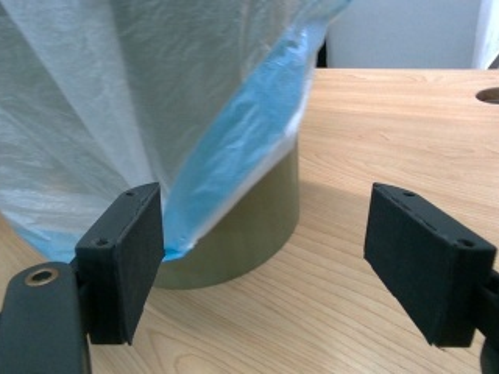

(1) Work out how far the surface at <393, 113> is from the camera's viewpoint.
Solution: 40.1 centimeters
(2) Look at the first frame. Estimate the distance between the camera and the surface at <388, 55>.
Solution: 174.6 centimeters
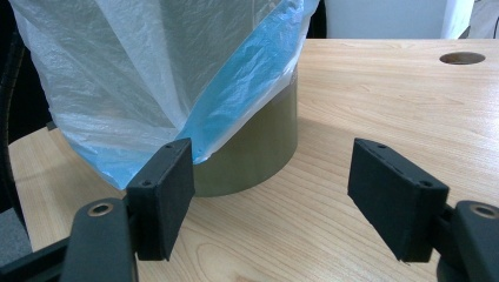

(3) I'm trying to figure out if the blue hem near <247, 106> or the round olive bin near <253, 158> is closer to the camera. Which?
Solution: the blue hem
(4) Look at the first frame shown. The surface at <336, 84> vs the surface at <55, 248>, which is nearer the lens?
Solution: the surface at <55, 248>
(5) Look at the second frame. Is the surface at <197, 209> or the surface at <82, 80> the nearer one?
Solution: the surface at <82, 80>
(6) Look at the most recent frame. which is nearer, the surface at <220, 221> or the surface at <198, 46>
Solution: the surface at <198, 46>
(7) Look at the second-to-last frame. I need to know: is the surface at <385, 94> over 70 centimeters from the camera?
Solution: no
